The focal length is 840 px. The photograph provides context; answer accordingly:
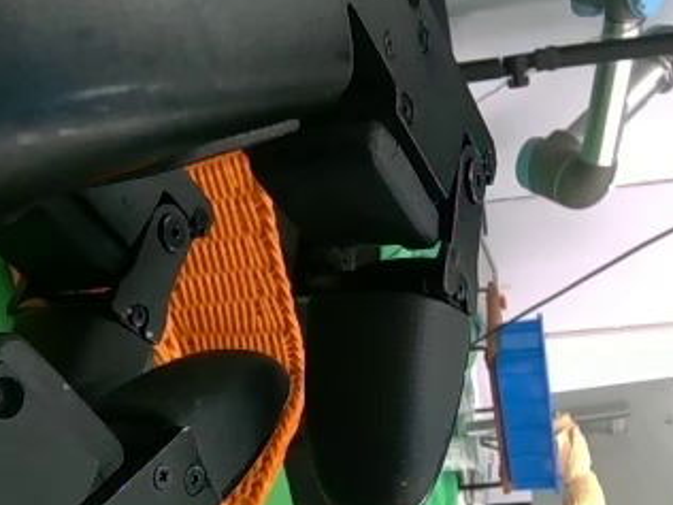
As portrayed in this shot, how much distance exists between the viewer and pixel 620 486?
148.6 centimetres

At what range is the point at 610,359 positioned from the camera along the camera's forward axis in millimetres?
2293

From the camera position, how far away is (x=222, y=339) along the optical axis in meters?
0.564

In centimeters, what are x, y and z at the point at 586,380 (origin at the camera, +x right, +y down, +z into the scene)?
(71.6, 36.6, 233.3)

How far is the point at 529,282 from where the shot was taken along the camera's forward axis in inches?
87.26

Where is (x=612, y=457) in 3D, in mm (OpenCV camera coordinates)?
(538, 399, 1575)

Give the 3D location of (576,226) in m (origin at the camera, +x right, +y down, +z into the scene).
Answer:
(0.626, -0.065, 2.165)

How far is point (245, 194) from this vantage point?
544 millimetres

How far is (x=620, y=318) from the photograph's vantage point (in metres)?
2.229

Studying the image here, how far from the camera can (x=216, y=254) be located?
1.811 feet

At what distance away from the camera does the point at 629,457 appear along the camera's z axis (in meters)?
1.569

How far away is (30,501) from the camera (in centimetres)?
8.3
